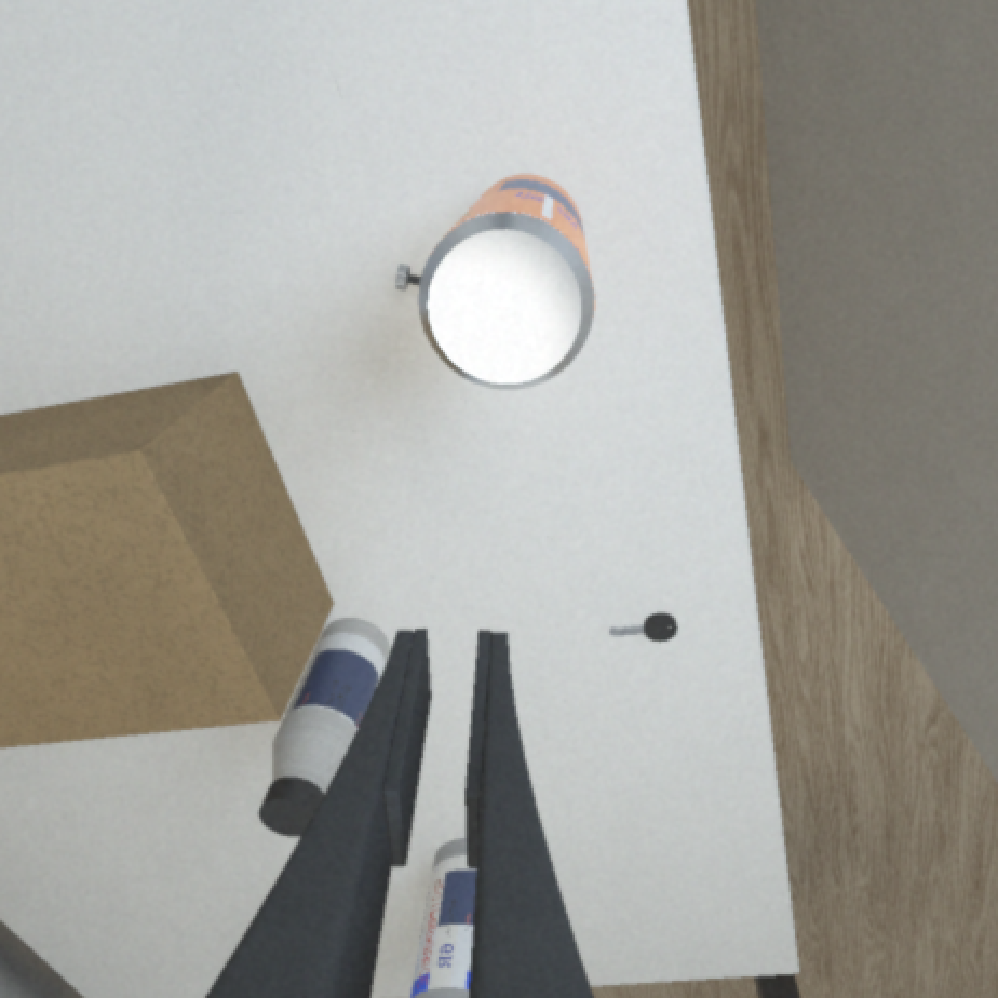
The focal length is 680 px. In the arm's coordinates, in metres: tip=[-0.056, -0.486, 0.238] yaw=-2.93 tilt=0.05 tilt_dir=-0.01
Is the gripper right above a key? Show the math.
Key: at (651, 627)
Where the gripper would land: (524, 304)
Error right in the picture ~ 0.084 m
Error up in the picture ~ -0.197 m
Picture right, in the arm's axes = (cos(yaw), sin(yaw)) = (cos(-2.93), sin(-2.93)) = (-0.978, -0.210)
Picture up, in the arm's axes = (-sin(yaw), cos(yaw)) = (0.210, -0.978)
Move = error right * picture right + error up * picture up = 0.084 * (-0.978, -0.210) + (-0.197) * (0.210, -0.978) = (-0.124, 0.175) m
New position = tip + move = (-0.056, -0.486) + (-0.124, 0.175) = (-0.180, -0.311) m
Length of the move = sqrt((-0.124)**2 + 0.175**2) = 0.214 m
Lined up (within 0.02 m)? 0.214 >= 0.02, so no
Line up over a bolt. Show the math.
Bolt: at (405, 277)
Where the gripper would land: (524, 304)
Error right in the picture ~ -0.056 m
Error up in the picture ~ 0.014 m
Picture right, in the arm's axes = (cos(yaw), sin(yaw)) = (cos(-2.93), sin(-2.93)) = (-0.978, -0.210)
Picture up, in the arm's axes = (-sin(yaw), cos(yaw)) = (0.210, -0.978)
Move = error right * picture right + error up * picture up = -0.056 * (-0.978, -0.210) + 0.014 * (0.210, -0.978) = (0.058, -0.002) m
New position = tip + move = (-0.056, -0.486) + (0.058, -0.002) = (0.002, -0.488) m
Length of the move = sqrt(0.058**2 + (-0.002)**2) = 0.058 m
Lined up before moving (within 0.02 m)? 0.058 >= 0.02, so no
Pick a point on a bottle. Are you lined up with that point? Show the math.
Bottle: at (322, 722)
Where the gripper would land: (524, 304)
Error right in the picture ~ -0.099 m
Error up in the picture ~ -0.206 m
Picture right, in the arm's axes = (cos(yaw), sin(yaw)) = (cos(-2.93), sin(-2.93)) = (-0.978, -0.210)
Picture up, in the arm's axes = (-sin(yaw), cos(yaw)) = (0.210, -0.978)
Move = error right * picture right + error up * picture up = -0.099 * (-0.978, -0.210) + (-0.206) * (0.210, -0.978) = (0.054, 0.222) m
New position = tip + move = (-0.056, -0.486) + (0.054, 0.222) = (-0.002, -0.264) m
Length of the move = sqrt(0.054**2 + 0.222**2) = 0.228 m
Lined up (within 0.02 m)? 0.228 >= 0.02, so no
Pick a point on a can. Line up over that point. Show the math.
Can: at (510, 286)
Where the gripper would land: (524, 304)
Error right in the picture ~ 0.001 m
Error up in the picture ~ 0.040 m
Picture right, in the arm's axes = (cos(yaw), sin(yaw)) = (cos(-2.93), sin(-2.93)) = (-0.978, -0.210)
Picture up, in the arm's axes = (-sin(yaw), cos(yaw)) = (0.210, -0.978)
Move = error right * picture right + error up * picture up = 0.001 * (-0.978, -0.210) + 0.040 * (0.210, -0.978) = (0.007, -0.039) m
New position = tip + move = (-0.056, -0.486) + (0.007, -0.039) = (-0.049, -0.525) m
Length of the move = sqrt(0.007**2 + (-0.039)**2) = 0.040 m
Lined up before moving (within 0.02 m)? 0.040 >= 0.02, so no
